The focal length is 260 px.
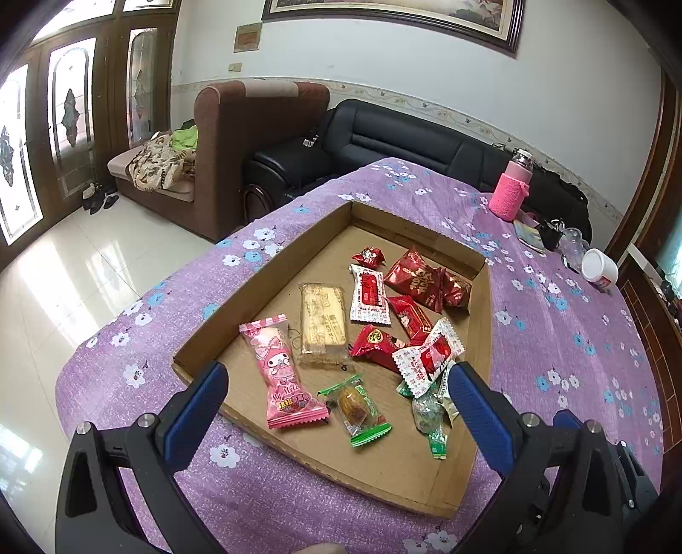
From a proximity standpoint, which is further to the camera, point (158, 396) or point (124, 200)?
point (124, 200)

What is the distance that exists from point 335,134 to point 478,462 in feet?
5.49

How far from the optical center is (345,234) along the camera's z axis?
345mm

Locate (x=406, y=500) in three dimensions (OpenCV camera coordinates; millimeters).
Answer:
(37, 117, 104)

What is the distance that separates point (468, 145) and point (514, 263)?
3.972ft

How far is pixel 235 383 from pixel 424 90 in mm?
1828

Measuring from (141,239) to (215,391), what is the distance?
189.0cm

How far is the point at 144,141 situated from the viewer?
1.83 meters

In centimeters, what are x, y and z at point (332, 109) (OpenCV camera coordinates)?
(-4.2, -115.0, 142.5)

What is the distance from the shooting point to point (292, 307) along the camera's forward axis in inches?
9.38

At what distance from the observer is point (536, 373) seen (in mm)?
229

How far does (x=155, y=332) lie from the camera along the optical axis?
18.0cm

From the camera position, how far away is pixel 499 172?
118.3 centimetres

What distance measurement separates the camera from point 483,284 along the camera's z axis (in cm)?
28.5

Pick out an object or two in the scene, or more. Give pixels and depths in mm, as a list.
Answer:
- green-edged candy (356,403): 160 mm
- pink Melody pack (284,375): 163 mm
- black sofa (405,141): 1321 mm
- shallow cardboard tray (264,273): 222 mm
- pink-sleeved bottle (512,192): 493 mm
- beige biscuit bar (322,324): 216 mm

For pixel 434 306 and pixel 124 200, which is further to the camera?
pixel 124 200

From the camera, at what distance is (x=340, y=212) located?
0.33 metres
